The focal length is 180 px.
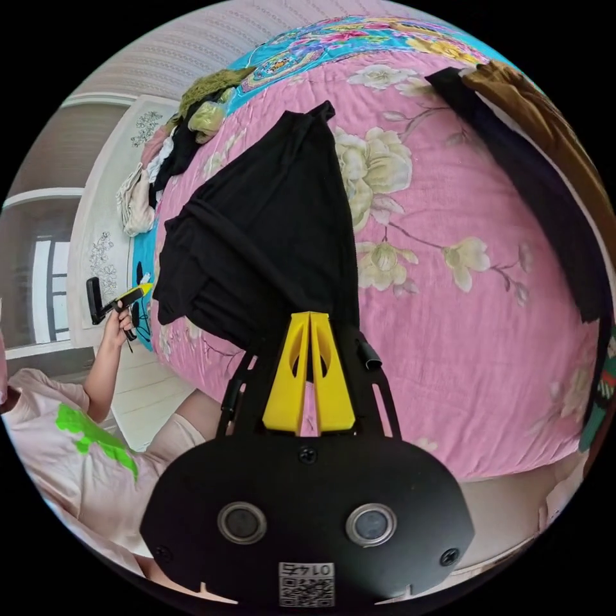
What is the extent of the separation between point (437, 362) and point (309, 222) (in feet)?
0.710

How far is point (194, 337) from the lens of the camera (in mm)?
369

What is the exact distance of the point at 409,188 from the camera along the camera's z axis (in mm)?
146

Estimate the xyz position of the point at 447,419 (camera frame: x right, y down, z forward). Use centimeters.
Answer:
(15.5, 11.9, 14.4)

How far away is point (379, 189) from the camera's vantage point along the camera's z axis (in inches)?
6.42

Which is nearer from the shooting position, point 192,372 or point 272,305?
point 272,305

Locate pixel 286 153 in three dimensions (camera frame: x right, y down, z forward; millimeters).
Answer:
(-33, -234, 200)

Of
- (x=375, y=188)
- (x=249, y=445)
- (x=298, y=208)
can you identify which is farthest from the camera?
(x=298, y=208)

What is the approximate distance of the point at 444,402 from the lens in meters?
0.146

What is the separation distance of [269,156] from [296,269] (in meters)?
0.202

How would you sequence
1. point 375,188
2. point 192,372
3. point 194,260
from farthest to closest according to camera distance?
point 192,372 > point 194,260 > point 375,188

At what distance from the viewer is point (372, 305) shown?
18.2 cm

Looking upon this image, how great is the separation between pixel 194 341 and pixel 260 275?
0.868ft

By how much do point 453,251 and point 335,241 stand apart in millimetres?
126

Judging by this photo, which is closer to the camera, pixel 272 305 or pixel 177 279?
pixel 272 305

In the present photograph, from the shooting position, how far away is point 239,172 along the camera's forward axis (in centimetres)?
25.6

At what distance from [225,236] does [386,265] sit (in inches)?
10.10

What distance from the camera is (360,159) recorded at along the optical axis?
16.8cm

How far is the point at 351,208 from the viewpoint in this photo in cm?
18.3

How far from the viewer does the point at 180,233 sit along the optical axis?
0.348 m

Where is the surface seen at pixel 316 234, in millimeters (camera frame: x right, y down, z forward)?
(8, -96, 206)

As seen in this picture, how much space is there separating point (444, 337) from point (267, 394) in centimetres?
16.7

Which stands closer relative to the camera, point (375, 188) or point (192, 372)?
point (375, 188)
